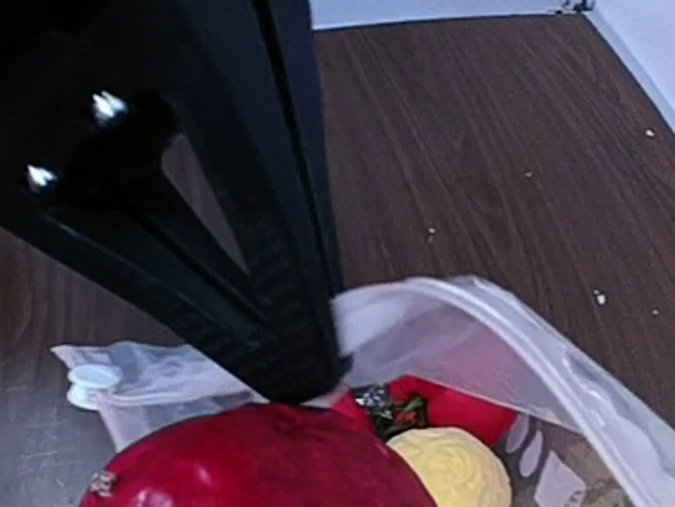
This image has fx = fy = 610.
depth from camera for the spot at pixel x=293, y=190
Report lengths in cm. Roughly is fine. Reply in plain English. The spot at pixel x=293, y=190 is at a depth of 10 centimeters.
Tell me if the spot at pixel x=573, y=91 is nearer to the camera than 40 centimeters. no
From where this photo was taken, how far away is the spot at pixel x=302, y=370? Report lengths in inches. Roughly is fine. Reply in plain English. In this image, the depth of the spot at pixel x=302, y=370 is roughly 4 inches.
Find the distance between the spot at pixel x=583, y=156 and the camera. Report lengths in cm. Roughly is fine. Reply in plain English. The spot at pixel x=583, y=156 has a depth from the camera of 52 centimeters.
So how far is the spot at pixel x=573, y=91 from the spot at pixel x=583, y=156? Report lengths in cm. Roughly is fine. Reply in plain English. distance from the spot at pixel x=573, y=91 to the spot at pixel x=583, y=156 is roughly 9 centimeters
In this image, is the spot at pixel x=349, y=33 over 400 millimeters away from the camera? yes
